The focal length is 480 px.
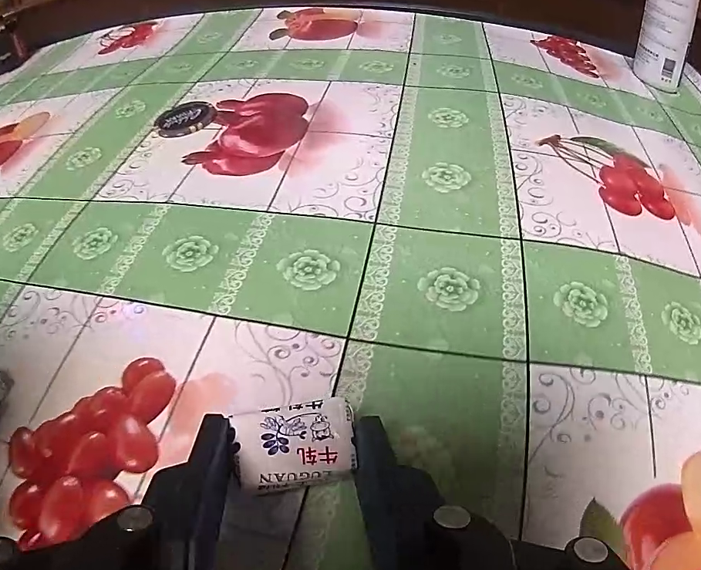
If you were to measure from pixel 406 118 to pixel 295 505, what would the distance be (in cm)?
20.9

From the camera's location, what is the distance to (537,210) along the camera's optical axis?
20.1 cm

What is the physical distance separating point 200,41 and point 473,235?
317mm

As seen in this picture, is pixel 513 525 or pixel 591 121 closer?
pixel 513 525

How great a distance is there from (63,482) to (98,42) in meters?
0.469

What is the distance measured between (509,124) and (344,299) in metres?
0.159

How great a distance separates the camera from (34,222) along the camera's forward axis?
0.667 feet

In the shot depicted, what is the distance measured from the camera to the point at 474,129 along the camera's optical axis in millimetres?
247

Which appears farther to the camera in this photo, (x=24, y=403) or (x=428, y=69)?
(x=428, y=69)

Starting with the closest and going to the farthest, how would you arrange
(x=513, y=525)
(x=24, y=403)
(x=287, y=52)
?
(x=513, y=525)
(x=24, y=403)
(x=287, y=52)

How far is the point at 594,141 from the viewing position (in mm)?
245

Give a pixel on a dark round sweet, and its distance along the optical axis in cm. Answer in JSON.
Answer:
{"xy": [184, 120], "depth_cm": 25.7}

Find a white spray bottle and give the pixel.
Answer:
(666, 0)

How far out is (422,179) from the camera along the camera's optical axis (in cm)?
21.5

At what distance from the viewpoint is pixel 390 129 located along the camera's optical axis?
0.246m

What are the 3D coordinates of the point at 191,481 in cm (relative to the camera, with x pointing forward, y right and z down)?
(8.4, -3.1, 3.9)

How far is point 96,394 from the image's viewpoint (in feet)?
0.456

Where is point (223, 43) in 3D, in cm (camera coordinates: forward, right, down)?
(35.4, -10.1, -20.6)

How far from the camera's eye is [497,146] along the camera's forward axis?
0.773ft
